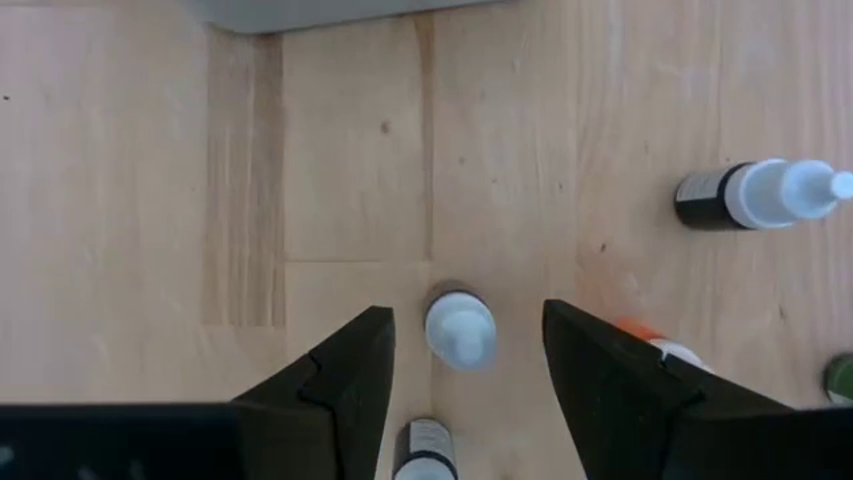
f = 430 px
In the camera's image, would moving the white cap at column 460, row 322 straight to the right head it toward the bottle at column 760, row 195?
yes

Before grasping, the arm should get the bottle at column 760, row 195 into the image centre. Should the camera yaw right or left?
right

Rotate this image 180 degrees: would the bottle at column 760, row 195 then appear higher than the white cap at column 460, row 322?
no

